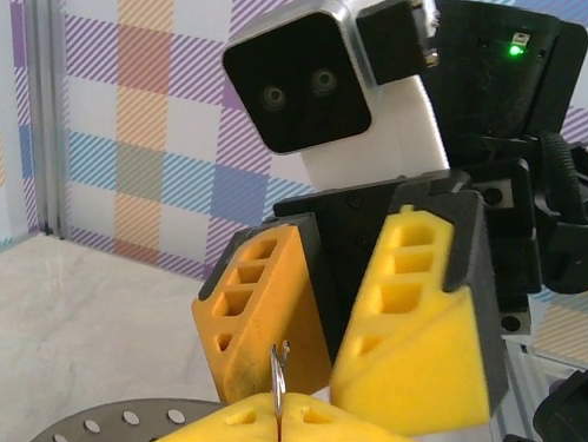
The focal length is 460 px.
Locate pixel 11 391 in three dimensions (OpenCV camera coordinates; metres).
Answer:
(-0.282, 0.170, 0.439)

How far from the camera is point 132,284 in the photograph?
65.9 centimetres

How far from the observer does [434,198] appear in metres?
0.135

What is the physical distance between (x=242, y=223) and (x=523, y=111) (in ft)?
1.886

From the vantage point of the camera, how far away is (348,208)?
16.3 centimetres

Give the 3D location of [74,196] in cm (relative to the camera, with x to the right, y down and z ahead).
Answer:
(-38.9, -4.4, 80.7)

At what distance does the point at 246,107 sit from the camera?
0.161 metres

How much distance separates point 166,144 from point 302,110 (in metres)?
0.623

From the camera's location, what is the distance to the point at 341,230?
16.6 cm

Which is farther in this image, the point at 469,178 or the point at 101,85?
the point at 101,85

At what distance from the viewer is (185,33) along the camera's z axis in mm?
675

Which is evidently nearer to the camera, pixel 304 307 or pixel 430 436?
pixel 304 307

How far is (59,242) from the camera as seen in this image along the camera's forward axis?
0.735m

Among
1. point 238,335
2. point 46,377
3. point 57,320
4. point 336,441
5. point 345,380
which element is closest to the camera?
point 336,441

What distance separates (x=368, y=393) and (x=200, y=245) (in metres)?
0.708

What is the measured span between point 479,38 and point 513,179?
0.251ft

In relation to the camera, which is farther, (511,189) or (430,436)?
(430,436)

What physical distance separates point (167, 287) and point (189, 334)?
0.116 meters

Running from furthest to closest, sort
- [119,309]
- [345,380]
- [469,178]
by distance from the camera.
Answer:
[119,309] > [469,178] > [345,380]

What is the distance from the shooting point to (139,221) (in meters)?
0.793

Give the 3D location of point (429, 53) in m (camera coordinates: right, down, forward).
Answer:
(0.040, -0.049, 0.141)

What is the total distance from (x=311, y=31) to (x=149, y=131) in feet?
2.124

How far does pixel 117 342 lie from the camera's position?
0.536 meters
